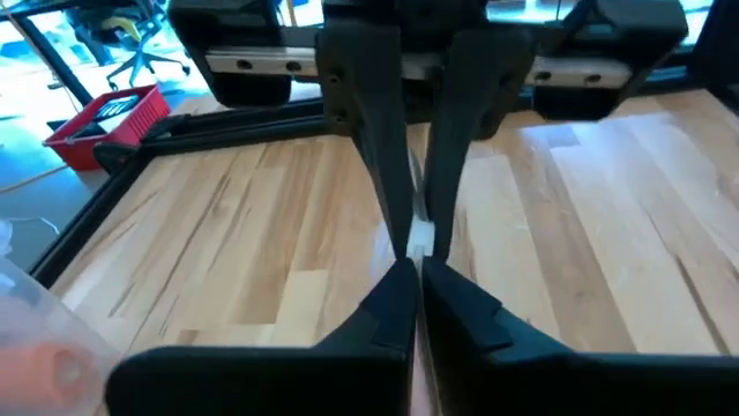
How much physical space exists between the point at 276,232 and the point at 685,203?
1.244 ft

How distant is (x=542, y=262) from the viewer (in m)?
0.306

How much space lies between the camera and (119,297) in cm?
36.8

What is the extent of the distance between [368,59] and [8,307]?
27.7 cm

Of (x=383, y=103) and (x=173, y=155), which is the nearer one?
(x=383, y=103)

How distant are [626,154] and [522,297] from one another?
0.208m

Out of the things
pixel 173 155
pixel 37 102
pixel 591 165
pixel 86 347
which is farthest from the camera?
pixel 37 102

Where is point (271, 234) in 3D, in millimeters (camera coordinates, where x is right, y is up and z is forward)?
(-106, -23, 392)

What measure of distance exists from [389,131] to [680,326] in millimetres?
258

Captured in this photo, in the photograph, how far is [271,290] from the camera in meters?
0.339

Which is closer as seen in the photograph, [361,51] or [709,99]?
[361,51]

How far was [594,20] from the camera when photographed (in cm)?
13.7

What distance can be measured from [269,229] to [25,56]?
4190 mm

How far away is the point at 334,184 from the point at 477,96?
0.310m

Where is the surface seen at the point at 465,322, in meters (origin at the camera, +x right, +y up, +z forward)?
(0.017, -0.020, 0.066)

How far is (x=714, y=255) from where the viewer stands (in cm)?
28.1

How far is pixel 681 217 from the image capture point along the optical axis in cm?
31.0

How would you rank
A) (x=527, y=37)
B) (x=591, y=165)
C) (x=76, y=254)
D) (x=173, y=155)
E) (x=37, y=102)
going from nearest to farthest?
(x=527, y=37)
(x=591, y=165)
(x=76, y=254)
(x=173, y=155)
(x=37, y=102)

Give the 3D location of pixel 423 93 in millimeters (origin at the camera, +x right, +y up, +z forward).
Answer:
(22, 52, 163)

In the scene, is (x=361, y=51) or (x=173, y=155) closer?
(x=361, y=51)

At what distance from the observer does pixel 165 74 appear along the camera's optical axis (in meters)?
2.958

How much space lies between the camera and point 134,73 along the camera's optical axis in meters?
2.832

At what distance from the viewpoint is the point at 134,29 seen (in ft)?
9.219
